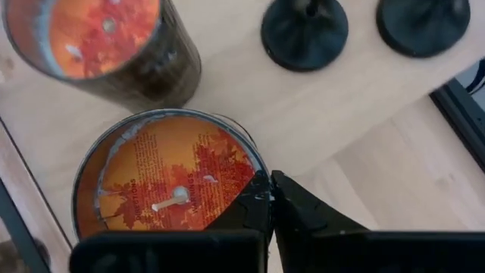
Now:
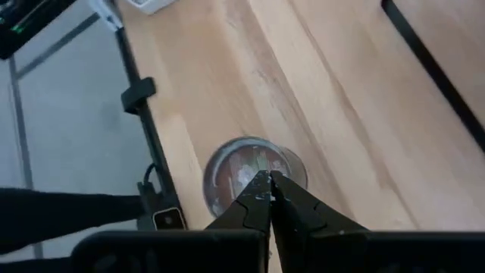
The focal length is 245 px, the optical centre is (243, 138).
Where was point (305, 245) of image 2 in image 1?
on the gripper
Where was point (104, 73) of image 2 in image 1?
out of view
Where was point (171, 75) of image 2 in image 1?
out of view
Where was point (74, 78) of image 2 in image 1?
out of view
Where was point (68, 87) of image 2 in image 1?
out of view
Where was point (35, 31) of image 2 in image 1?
out of view
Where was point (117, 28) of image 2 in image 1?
out of view
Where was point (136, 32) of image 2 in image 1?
out of view
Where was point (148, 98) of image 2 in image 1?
out of view
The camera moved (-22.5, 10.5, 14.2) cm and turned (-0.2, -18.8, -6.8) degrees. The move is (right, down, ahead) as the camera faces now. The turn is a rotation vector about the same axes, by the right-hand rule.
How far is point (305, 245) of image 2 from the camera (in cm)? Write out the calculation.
Match in image 1: it moves with the camera, so can't triangulate
Depth by eye ≈ 5.9 cm
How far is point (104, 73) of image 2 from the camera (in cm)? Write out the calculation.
Match in image 1: out of view, so can't triangulate
Depth by eye ≈ 144.0 cm
